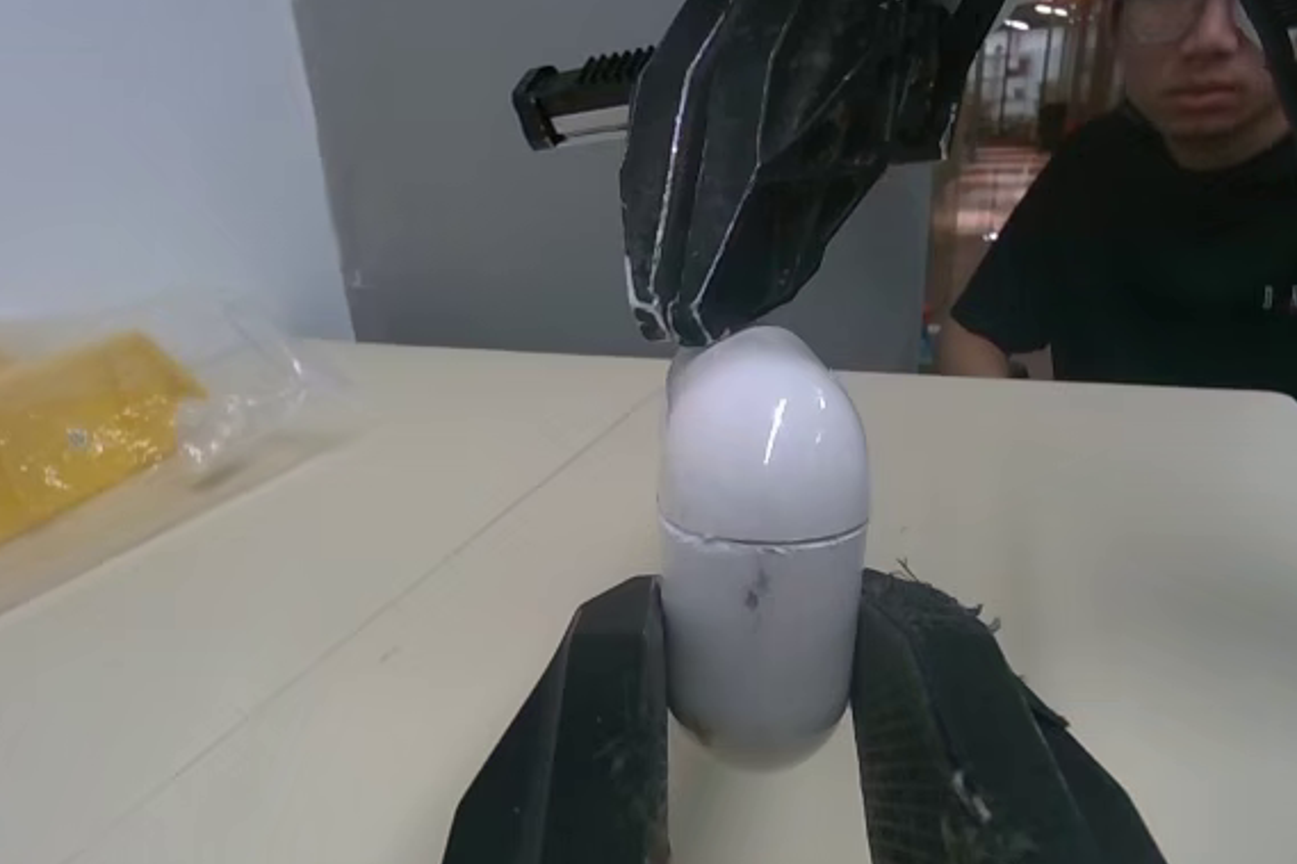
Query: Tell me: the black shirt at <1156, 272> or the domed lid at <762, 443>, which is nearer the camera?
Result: The domed lid is the nearer one.
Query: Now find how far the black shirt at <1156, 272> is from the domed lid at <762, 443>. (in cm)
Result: ~91.3 centimetres
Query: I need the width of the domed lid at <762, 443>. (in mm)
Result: I'd put it at 18 millimetres.
